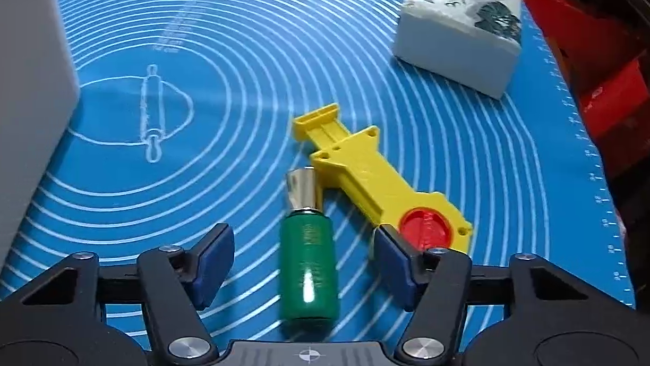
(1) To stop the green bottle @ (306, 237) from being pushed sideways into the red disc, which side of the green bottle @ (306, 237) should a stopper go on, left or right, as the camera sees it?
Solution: right
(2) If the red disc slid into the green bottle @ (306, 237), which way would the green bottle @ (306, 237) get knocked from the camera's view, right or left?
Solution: left
